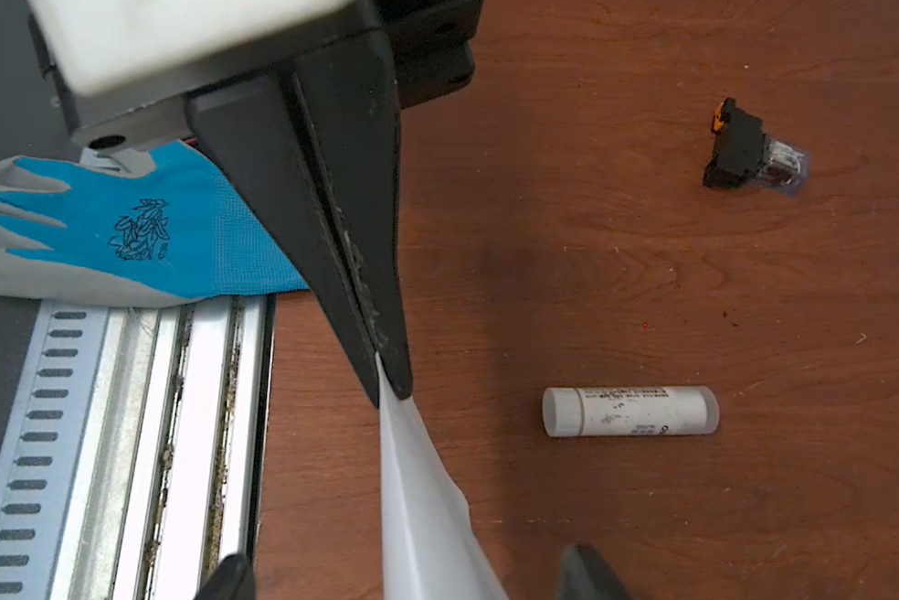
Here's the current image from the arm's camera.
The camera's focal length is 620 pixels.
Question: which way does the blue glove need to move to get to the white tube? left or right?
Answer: right

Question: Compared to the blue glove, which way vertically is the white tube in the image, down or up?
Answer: down

